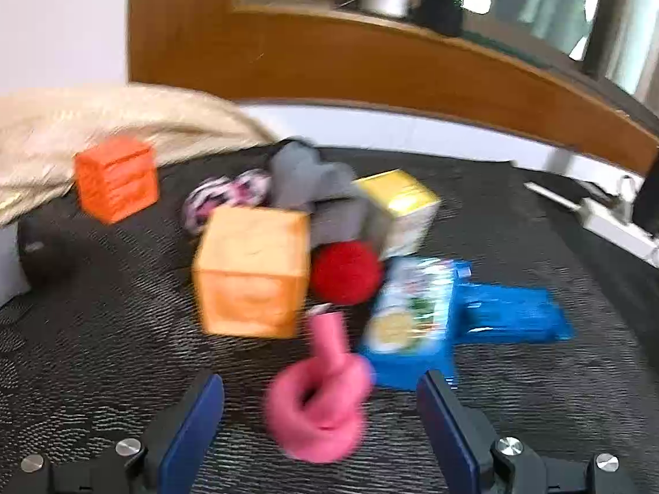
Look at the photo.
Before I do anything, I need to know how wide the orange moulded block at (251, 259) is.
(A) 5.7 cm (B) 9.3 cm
(A) 5.7 cm
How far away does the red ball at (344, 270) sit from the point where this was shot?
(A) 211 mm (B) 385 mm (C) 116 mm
(A) 211 mm
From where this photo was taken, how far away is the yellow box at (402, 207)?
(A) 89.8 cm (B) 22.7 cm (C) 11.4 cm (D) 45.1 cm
(B) 22.7 cm
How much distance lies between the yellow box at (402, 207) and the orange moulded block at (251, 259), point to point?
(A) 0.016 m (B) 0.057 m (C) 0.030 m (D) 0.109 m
(D) 0.109 m
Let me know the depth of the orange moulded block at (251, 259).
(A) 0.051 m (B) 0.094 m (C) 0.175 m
(C) 0.175 m
